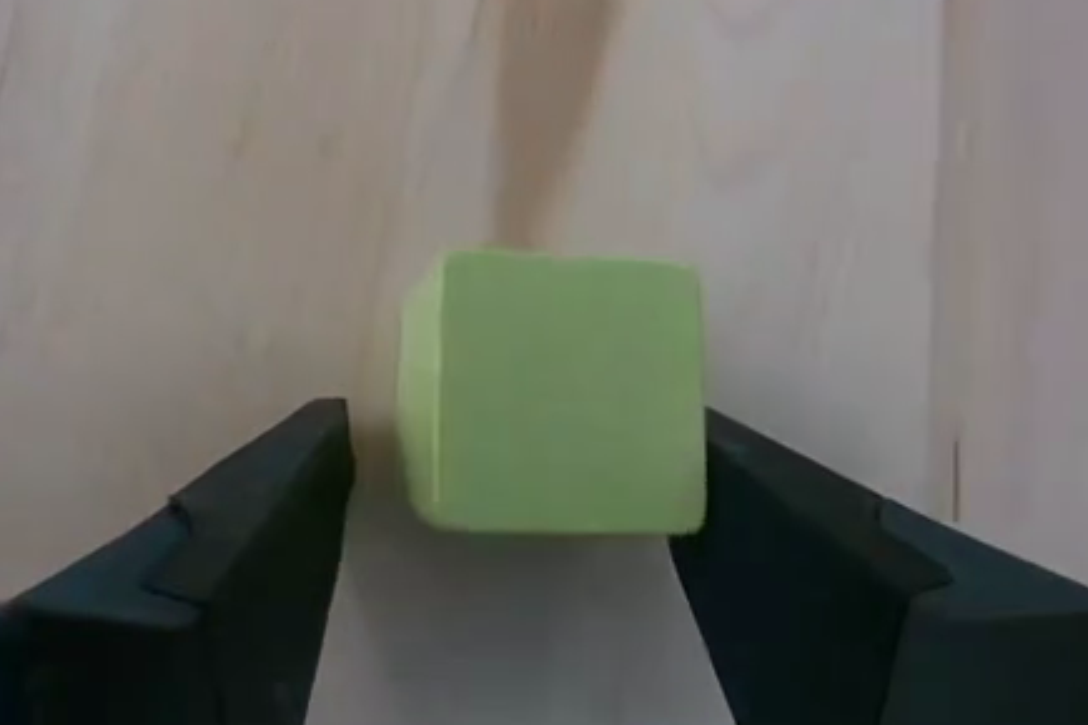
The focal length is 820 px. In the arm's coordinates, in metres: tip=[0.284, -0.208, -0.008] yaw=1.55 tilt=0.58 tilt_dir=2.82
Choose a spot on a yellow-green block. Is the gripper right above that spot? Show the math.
Yellow-green block: pixel (555, 392)
Spot straight below the gripper: (509, 440)
Gap right in the image ≈ -0.002 m
Gap up in the image ≈ 0.004 m
Image right, in the arm's axes = (cos(yaw), sin(yaw)) = (cos(1.55), sin(1.55)) = (0.021, 1.000)
Image up, in the arm's axes = (-sin(yaw), cos(yaw)) = (-1.000, 0.021)
Move = gap right × image right + gap up × image up = -0.002 × (0.021, 1.000) + 0.004 × (-1.000, 0.021) = (-0.004, -0.002) m
Goal = tip + move = (0.284, -0.208) + (-0.004, -0.002) = (0.280, -0.210) m
Distance to move = √((-0.004)² + (-0.002)²) = 0.004 m
Lined up (within 0.02 m)? 0.004 < 0.02, so yes
